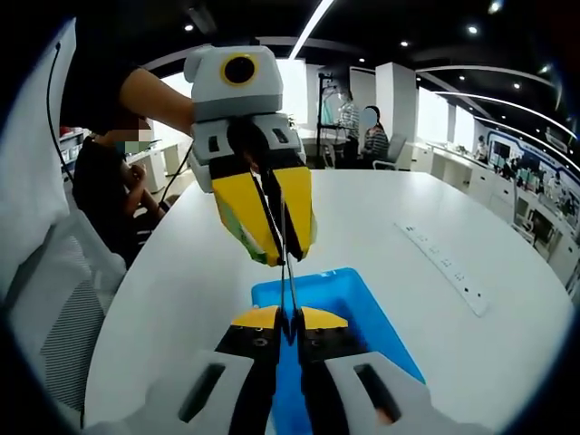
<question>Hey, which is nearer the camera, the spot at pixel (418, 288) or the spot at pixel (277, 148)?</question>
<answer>In the depth comparison of the spot at pixel (418, 288) and the spot at pixel (277, 148), the closer one is the spot at pixel (277, 148).</answer>
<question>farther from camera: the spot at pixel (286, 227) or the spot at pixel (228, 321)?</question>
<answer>Of the spot at pixel (286, 227) and the spot at pixel (228, 321), the camera is farther from the spot at pixel (228, 321).</answer>
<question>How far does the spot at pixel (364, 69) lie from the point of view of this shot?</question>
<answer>The spot at pixel (364, 69) sits 3287 mm from the camera.</answer>
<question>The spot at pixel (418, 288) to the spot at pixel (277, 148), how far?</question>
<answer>Straight-line distance, the spot at pixel (418, 288) to the spot at pixel (277, 148): 279 mm.</answer>
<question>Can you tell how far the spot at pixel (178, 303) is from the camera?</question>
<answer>From where the picture was taken, the spot at pixel (178, 303) is about 219 mm away.</answer>
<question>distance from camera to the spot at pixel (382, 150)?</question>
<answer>Seen from the camera, the spot at pixel (382, 150) lies at a depth of 1881 mm.</answer>
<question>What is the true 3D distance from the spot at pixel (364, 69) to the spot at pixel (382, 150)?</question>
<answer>The straight-line distance between the spot at pixel (364, 69) and the spot at pixel (382, 150) is 3300 mm.</answer>
